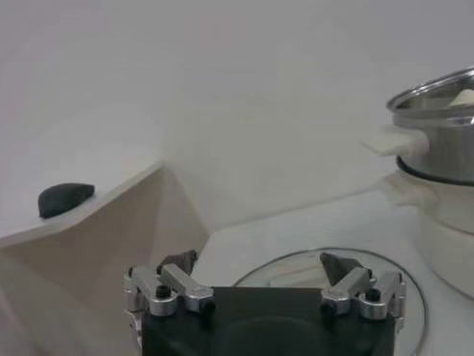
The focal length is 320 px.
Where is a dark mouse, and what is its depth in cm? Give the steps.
Location: (62, 196)
Edges: (39, 206), (92, 185)
Size in pixels = √((92 - 39)² + (206 - 185)²) = 57 px
Physical size ≈ 9.1 cm
Distance = focal length × physical size / size in pixels = 320 × 9.1 / 57 = 51.1 cm
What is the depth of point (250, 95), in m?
0.687
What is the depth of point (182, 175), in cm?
76.9
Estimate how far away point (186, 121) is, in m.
0.726
